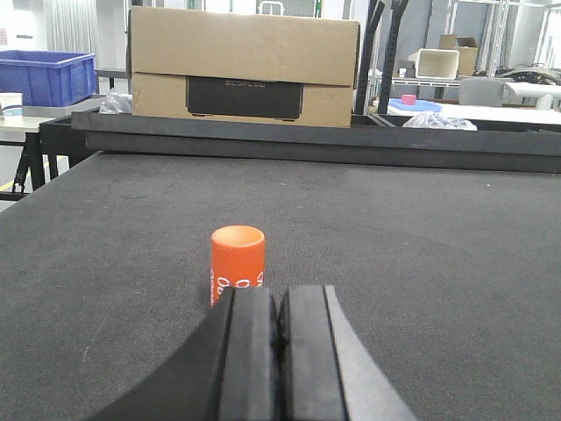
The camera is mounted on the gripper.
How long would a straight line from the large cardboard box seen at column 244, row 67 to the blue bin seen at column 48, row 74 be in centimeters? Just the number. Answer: 77.7
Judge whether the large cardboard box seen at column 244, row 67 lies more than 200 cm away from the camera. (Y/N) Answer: N
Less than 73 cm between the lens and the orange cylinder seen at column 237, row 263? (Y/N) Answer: Y
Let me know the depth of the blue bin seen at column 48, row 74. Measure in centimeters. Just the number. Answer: 131.6
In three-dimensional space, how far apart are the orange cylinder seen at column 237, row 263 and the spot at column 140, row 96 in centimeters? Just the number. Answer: 61.3
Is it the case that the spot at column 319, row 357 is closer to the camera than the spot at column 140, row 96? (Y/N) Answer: Y
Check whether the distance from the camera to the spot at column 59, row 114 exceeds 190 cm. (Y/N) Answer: N
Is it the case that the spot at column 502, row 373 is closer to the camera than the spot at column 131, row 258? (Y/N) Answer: Y
